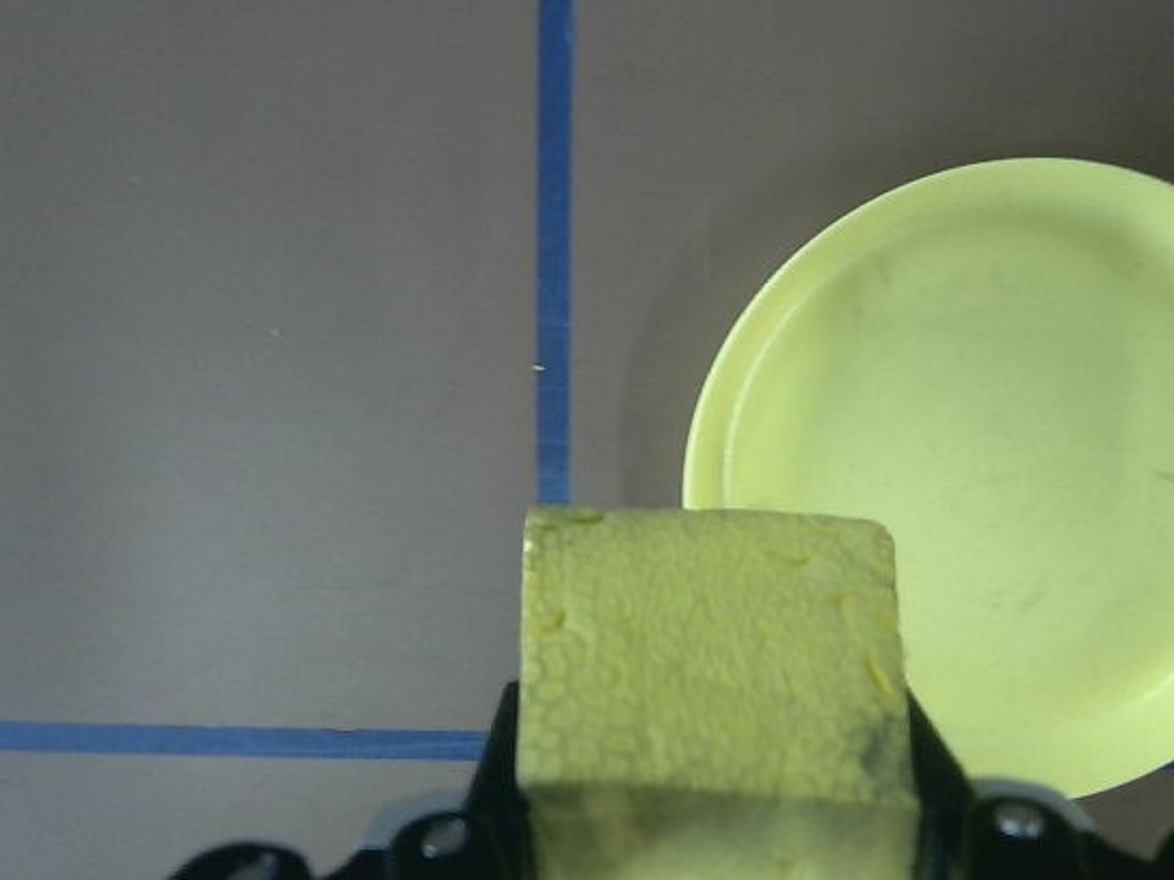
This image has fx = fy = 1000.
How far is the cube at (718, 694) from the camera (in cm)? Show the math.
True size ≈ 5.2 cm
Edges: (517, 694), (906, 694)
Size in the image = 906 − 517 = 389 px
Distance from the camera = focal length × true size ÷ size in the image = 1000 × 5.2 ÷ 389 = 13.4 cm
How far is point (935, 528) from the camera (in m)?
0.298
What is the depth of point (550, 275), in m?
0.295
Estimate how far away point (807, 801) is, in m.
0.122
